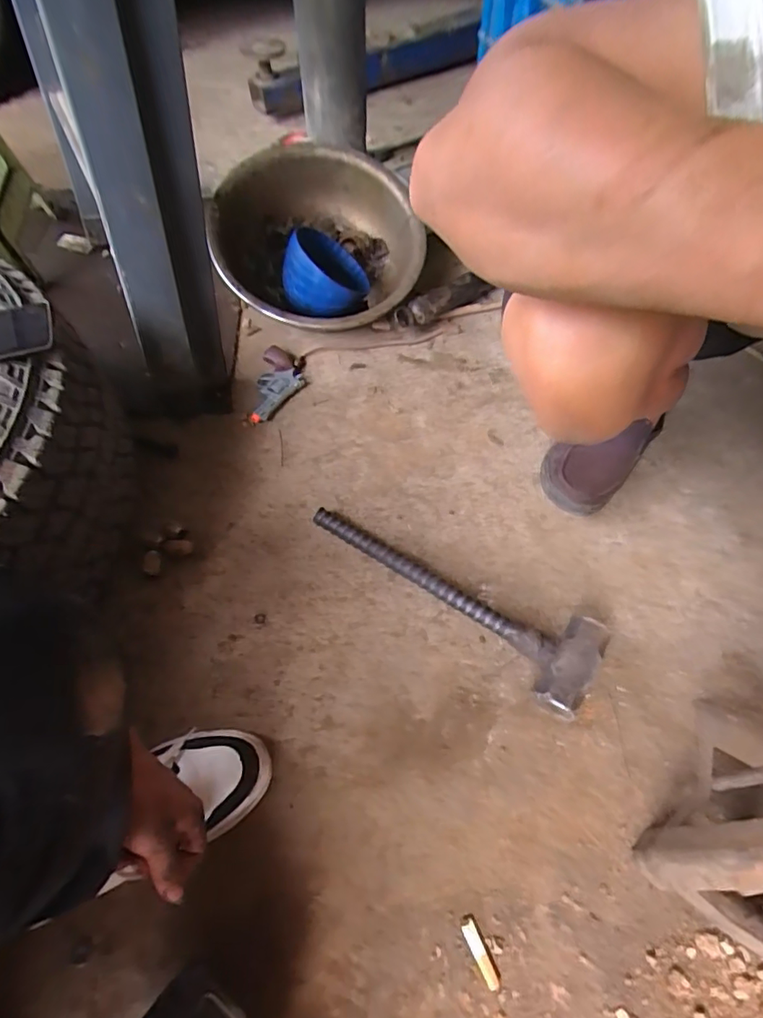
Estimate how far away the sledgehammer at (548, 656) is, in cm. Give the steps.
Edge pixels: (323, 508), (578, 708)
Actual span parallel to the image plane ≈ 40.3 cm
Span in pixels = sqrt((578 - 323)^2 + (708 - 508)^2) = 324 px
Focal length ≈ 520 px
Depth = focal length * actual span / span in pixels = 520 * 40.3 / 324 = 64.7 cm
